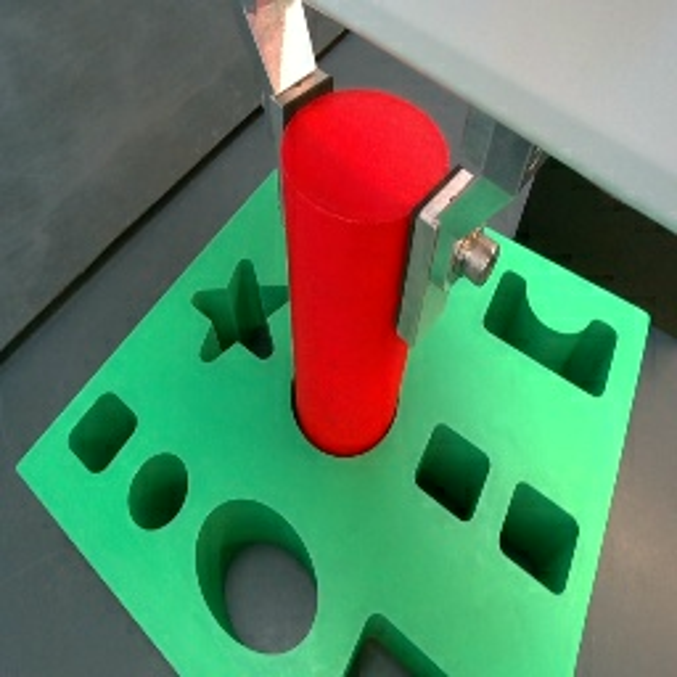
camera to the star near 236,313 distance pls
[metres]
0.236 m

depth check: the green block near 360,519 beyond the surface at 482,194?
yes

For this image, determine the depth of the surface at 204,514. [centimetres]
16.9 cm

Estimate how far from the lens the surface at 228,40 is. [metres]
0.376 m

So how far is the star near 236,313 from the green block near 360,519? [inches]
4.6 in

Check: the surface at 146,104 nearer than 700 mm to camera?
yes

